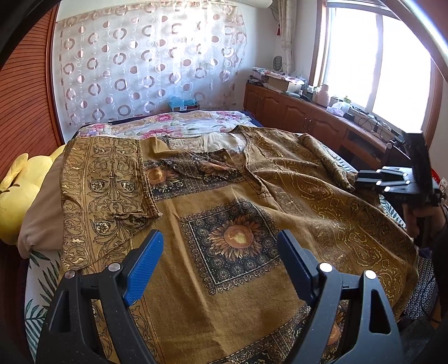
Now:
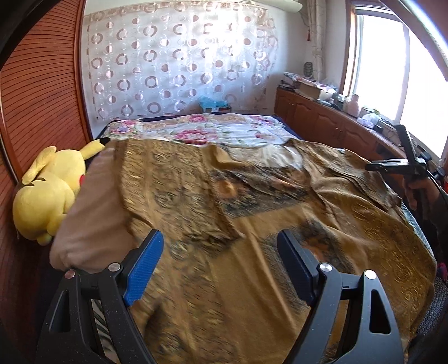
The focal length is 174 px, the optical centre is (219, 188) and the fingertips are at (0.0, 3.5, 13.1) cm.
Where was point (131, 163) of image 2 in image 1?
[74, 157]
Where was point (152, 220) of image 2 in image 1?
[82, 201]
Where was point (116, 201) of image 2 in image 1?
[60, 189]
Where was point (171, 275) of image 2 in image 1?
[92, 247]
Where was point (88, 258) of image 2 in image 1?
[40, 238]
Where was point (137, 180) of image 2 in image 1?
[76, 171]
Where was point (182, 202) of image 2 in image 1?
[112, 187]
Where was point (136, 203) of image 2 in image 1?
[71, 188]
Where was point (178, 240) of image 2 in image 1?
[102, 218]
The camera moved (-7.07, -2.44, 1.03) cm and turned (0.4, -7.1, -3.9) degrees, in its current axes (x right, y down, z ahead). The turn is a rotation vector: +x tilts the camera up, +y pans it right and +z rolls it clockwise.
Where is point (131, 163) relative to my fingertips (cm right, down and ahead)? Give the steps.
Match in image 1: (74, 157)
Lens distortion: too large to triangulate
Depth by eye: about 19.5 cm
Right of the camera: about -11.1 cm
Down from the camera: about -3.1 cm
Offset = (right, down, depth) - fingertips = (-11.1, -3.1, 19.5) - (0.0, 3.5, 13.1) = (-11.1, -6.6, 6.4) cm
Between the fingers? no
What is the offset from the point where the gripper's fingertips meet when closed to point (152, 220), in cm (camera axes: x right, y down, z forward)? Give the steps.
Match in image 1: (82, 201)
Lens distortion: too large to triangulate
Depth by eye: about 15.8 cm
Right of the camera: about -6.5 cm
Down from the camera: about 3.1 cm
Offset = (right, down, depth) - fingertips = (-6.5, 3.1, 15.8) - (0.0, 3.5, 13.1) = (-6.5, -0.4, 2.7) cm
Between the fingers? no
